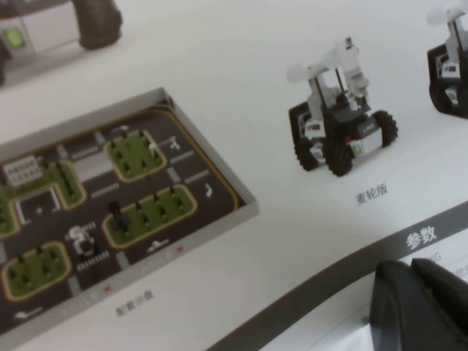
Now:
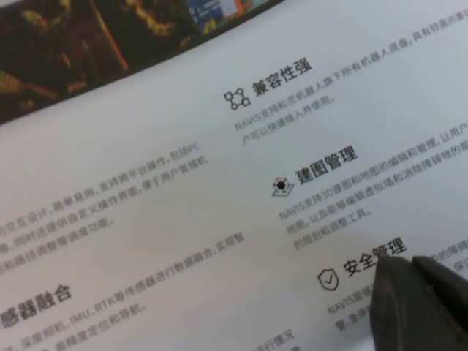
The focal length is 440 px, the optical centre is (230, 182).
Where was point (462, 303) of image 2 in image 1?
on the gripper
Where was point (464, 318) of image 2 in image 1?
on the gripper
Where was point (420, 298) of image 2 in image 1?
on the gripper
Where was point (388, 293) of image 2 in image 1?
on the gripper
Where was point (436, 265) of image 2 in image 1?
on the gripper
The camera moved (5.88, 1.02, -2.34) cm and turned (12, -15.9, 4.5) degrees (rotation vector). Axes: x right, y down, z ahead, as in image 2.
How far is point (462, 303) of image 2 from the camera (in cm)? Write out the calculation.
In image 1: it moves with the camera, so can't triangulate
Depth by eye ≈ 8.8 cm
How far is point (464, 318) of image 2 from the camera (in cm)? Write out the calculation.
In image 1: it moves with the camera, so can't triangulate
Depth by eye ≈ 8.5 cm
